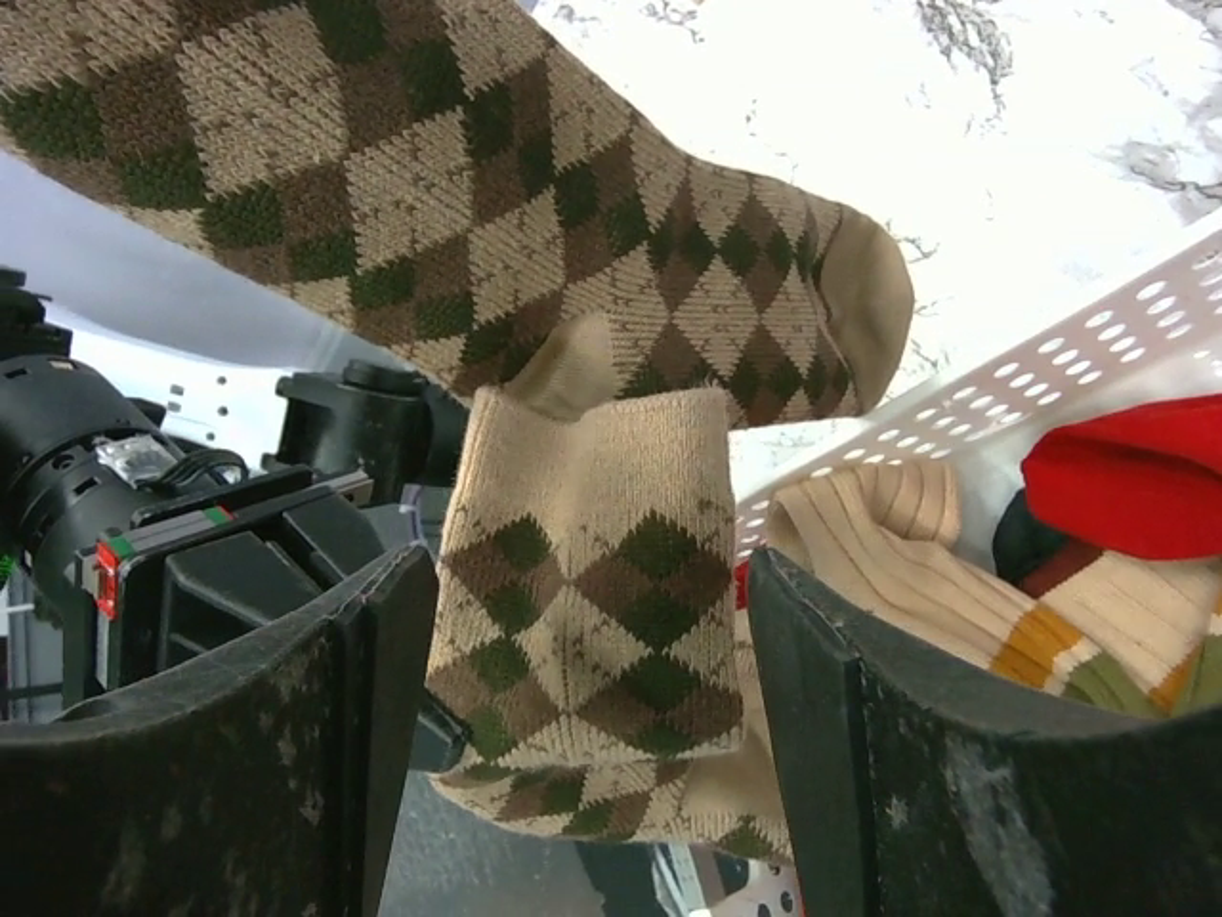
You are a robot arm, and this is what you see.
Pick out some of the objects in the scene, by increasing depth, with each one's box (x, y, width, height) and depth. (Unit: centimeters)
- beige striped sock: [1041, 552, 181, 161], 24.3 cm
- red cloth: [1022, 395, 200, 165], 24.4 cm
- white plastic basket: [710, 210, 512, 707], 24.7 cm
- beige striped sock: [766, 462, 387, 252], 27.2 cm

